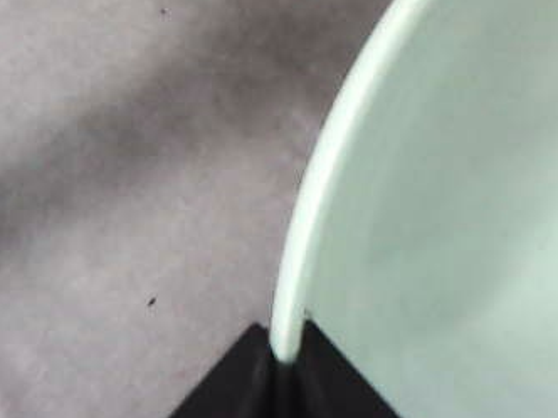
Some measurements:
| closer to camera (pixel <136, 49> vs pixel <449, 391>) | pixel <449, 391> |
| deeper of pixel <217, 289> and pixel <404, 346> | pixel <217, 289> |
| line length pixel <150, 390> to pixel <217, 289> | 7 cm |
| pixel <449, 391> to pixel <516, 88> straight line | 6 cm |
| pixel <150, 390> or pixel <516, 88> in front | pixel <516, 88> |
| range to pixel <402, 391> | 15 cm |
